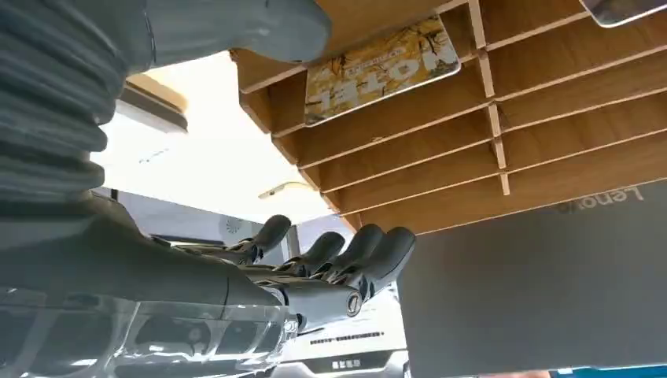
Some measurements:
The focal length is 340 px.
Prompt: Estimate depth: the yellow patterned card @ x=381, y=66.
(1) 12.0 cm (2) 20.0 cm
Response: (1)

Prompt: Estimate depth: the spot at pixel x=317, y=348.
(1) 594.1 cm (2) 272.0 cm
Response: (1)

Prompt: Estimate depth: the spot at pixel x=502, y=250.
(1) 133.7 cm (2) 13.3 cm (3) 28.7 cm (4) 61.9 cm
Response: (3)

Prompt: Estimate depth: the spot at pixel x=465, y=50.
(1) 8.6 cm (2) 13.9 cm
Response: (2)

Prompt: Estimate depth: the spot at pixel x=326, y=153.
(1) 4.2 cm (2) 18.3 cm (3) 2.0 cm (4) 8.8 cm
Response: (2)

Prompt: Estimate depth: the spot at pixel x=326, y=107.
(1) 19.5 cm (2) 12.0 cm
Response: (2)

